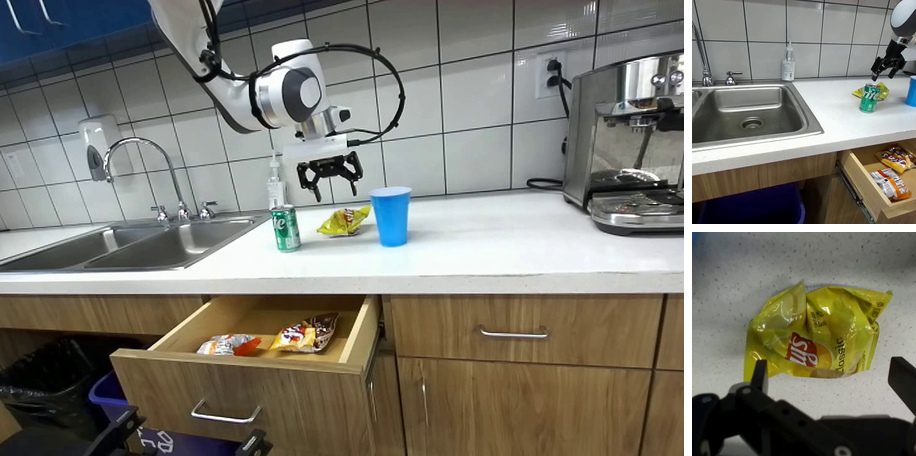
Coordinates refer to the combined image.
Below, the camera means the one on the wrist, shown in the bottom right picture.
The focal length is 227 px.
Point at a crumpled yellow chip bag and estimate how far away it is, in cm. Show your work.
Location: (815, 334)
Edge pixels: (813, 377), (822, 286)
Span in the image = √((822 − 813)² + (377 − 286)²) = 91 px
True span ≈ 9.5 cm
Distance = focal length × true span / span in the image = 227 × 9.5 / 91 = 23.7 cm
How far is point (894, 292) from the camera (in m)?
0.229
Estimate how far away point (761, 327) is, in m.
0.205
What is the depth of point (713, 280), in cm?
23.0
